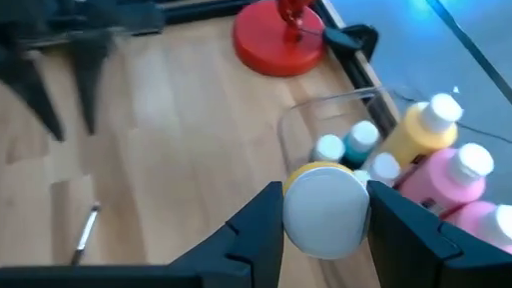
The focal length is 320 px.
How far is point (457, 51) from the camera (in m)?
1.818
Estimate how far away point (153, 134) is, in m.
0.409
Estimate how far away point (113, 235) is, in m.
0.344
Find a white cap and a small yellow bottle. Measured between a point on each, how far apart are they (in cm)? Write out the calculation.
White cap: pixel (442, 112), depth: about 26.5 cm
Small yellow bottle: pixel (424, 133), depth: about 28.3 cm
Difference across the image: about 1.9 cm
Depth difference = 28.3 - 26.5 = 1.8 cm
Distance = sqrt(difference across the image^2 + depth difference^2) = sqrt(1.9^2 + 1.8^2) = 2.6 cm
